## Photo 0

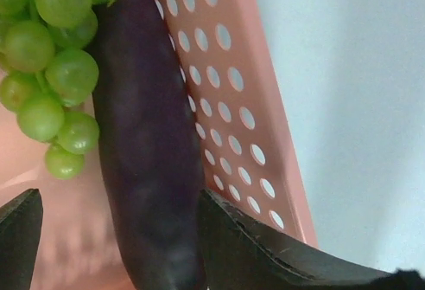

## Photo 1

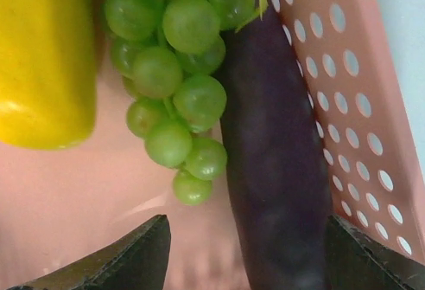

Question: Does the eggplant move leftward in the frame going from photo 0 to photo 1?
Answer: No

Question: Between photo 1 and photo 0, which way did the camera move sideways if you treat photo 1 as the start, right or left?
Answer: Right

